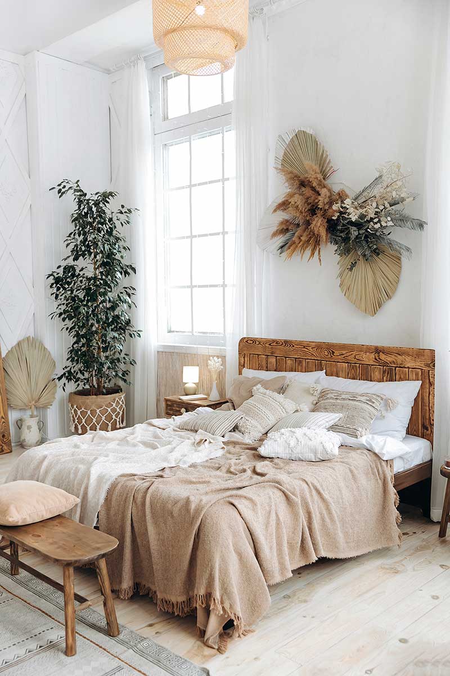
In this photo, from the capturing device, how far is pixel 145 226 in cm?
553

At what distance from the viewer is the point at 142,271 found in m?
5.59

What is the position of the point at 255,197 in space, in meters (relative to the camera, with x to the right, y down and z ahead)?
(0.23, -1.06, 4.65)

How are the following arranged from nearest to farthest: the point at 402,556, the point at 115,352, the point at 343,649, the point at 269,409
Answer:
the point at 343,649, the point at 402,556, the point at 269,409, the point at 115,352

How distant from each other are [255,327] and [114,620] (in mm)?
2641

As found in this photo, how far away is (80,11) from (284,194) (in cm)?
217

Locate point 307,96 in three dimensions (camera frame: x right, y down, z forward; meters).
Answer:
(0.59, -1.72, 4.40)

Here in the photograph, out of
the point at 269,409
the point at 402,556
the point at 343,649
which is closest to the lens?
the point at 343,649

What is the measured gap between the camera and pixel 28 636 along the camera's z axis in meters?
2.45

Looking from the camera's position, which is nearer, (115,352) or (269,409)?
(269,409)

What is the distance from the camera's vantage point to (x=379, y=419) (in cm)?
356

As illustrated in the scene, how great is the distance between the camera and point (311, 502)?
2797 mm

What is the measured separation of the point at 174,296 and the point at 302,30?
2.36 m

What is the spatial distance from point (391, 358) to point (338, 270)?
0.78 metres

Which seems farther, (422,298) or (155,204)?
(155,204)

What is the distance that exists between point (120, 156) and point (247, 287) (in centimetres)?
210

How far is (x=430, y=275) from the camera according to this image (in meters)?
3.63

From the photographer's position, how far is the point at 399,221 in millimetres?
3803

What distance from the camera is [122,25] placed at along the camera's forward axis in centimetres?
498

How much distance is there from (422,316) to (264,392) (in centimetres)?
107

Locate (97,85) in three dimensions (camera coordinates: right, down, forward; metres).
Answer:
(-1.21, -2.40, 5.87)

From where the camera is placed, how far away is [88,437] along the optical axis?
3.66 meters

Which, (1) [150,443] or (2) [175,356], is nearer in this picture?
(1) [150,443]
